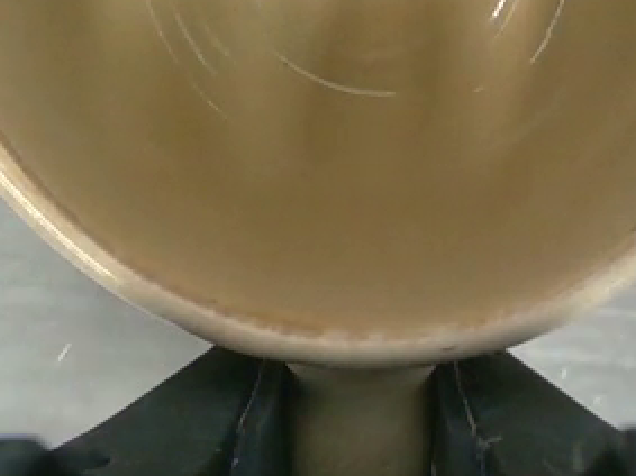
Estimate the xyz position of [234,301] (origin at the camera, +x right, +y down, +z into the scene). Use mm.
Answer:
(-8, 6, 91)

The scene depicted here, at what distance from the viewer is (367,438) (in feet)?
0.35

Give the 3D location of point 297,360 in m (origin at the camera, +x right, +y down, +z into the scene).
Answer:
(-0.002, 0.012, 0.089)

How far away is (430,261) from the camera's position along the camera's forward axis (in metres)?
0.10

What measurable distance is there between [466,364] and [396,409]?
0.034 ft

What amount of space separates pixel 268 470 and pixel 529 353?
0.544 ft

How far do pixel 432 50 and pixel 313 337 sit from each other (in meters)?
0.07

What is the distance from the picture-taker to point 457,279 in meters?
0.10

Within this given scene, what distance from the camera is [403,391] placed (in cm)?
10.6

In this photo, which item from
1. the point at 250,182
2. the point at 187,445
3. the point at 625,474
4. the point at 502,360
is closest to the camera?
the point at 625,474

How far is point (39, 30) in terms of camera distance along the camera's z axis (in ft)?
0.34

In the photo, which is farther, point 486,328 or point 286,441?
point 286,441

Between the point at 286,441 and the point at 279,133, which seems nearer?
the point at 286,441

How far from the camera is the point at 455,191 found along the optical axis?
4.74 inches

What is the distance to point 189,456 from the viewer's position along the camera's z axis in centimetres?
7.7

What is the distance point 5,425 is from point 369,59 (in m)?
0.15

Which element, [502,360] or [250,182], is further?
[250,182]

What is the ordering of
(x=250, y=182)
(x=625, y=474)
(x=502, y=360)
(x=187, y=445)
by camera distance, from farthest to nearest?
(x=250, y=182) > (x=502, y=360) > (x=187, y=445) > (x=625, y=474)

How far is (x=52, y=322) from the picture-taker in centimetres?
23.1

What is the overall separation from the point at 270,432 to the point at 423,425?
0.072 ft

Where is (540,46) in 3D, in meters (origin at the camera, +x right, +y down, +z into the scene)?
(0.032, -0.028, 0.125)

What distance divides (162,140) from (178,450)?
0.05m

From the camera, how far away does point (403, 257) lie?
108 millimetres
